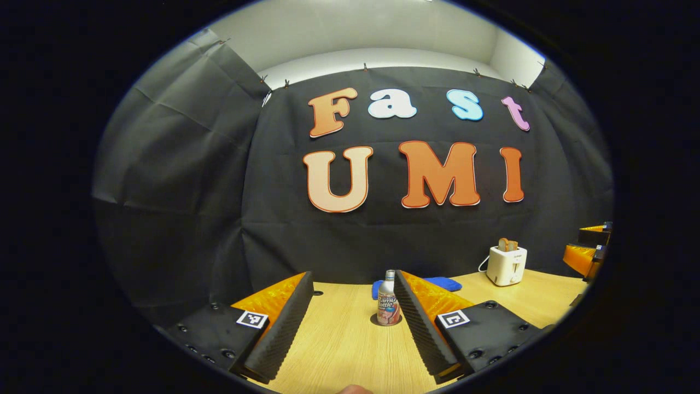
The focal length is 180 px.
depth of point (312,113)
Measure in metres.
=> 0.679 metres
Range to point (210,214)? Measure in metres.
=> 0.549 metres
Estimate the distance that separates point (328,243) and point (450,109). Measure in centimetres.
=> 79.5 centimetres
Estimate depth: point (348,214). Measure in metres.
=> 0.602 metres
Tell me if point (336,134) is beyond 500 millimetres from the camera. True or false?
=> true
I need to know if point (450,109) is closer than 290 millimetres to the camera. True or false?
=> false
